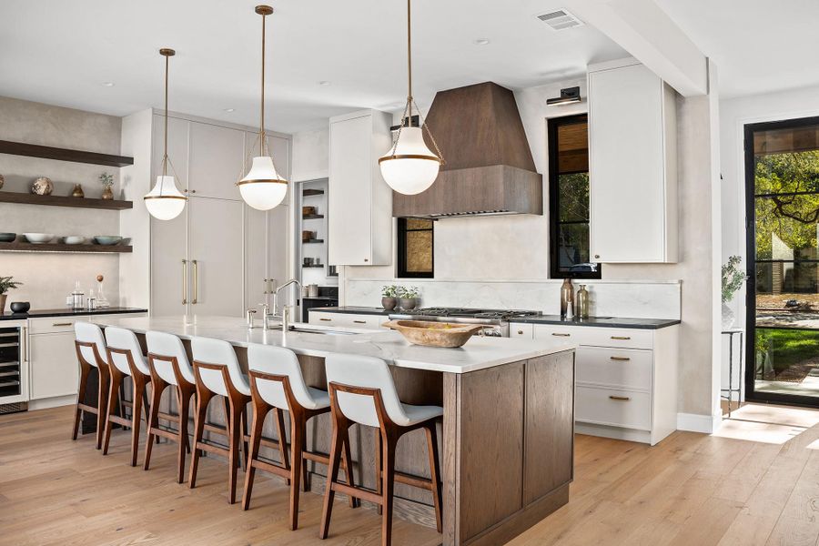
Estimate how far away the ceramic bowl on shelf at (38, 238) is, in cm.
609.0
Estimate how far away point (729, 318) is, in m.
5.734
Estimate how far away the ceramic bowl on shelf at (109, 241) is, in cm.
652.7
